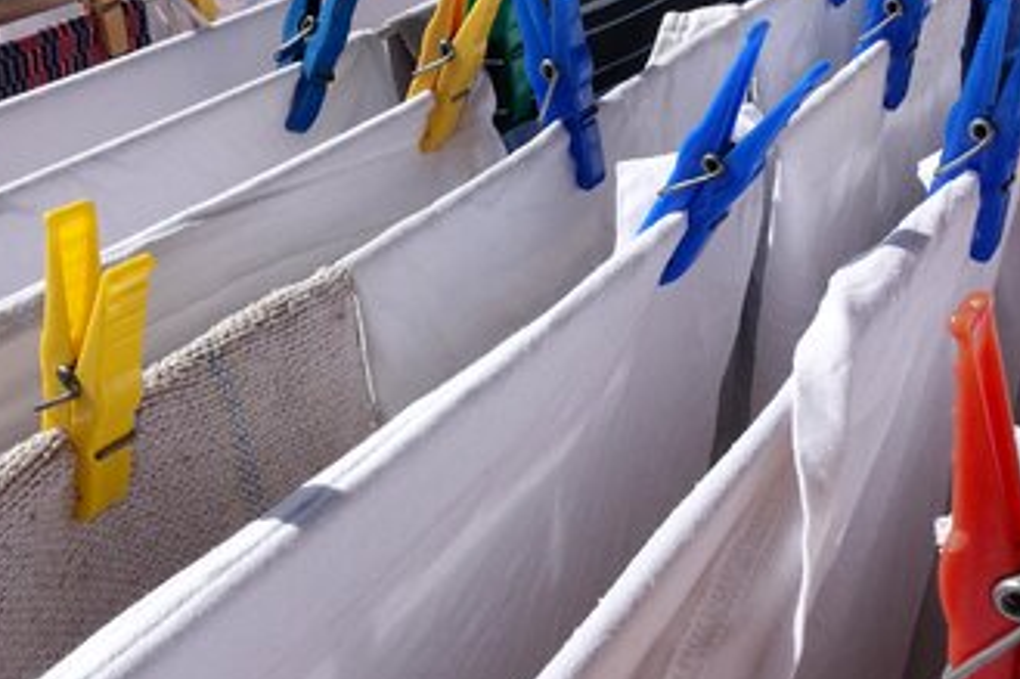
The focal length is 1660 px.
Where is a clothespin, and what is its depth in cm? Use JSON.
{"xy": [91, 355], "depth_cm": 38.0}
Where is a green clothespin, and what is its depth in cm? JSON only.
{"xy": [503, 23], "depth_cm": 55.4}
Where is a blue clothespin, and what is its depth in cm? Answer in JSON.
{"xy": [993, 116], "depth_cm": 46.6}
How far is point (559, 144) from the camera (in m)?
0.514
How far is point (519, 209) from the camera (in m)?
0.497
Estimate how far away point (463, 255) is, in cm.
47.9
